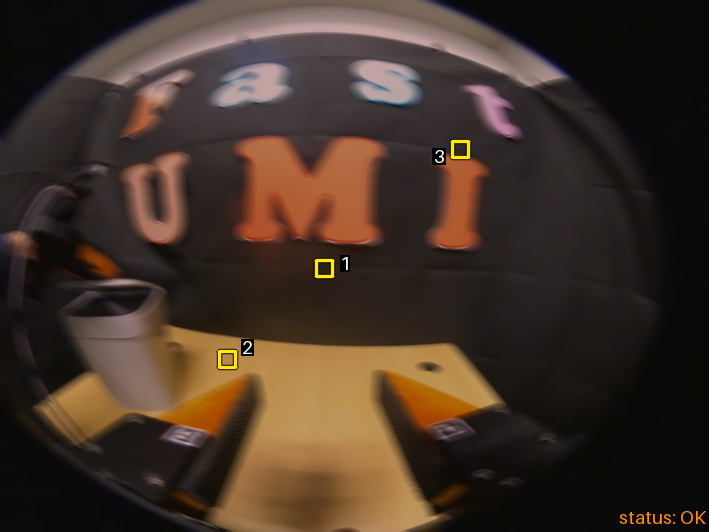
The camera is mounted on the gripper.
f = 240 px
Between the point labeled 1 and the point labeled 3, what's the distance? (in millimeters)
Approx. 553 millimeters.
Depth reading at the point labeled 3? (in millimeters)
Approx. 555 millimeters.
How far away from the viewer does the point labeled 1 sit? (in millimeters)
Approx. 621 millimeters.
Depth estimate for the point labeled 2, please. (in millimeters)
Approx. 569 millimeters.
